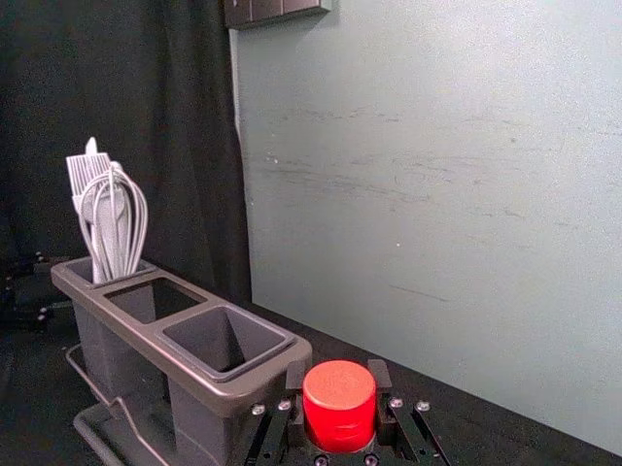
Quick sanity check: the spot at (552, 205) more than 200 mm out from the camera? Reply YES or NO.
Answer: YES.
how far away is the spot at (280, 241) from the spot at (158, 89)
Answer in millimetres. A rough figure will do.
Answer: 436 mm
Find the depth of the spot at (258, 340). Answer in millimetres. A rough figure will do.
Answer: Depth: 225 mm.
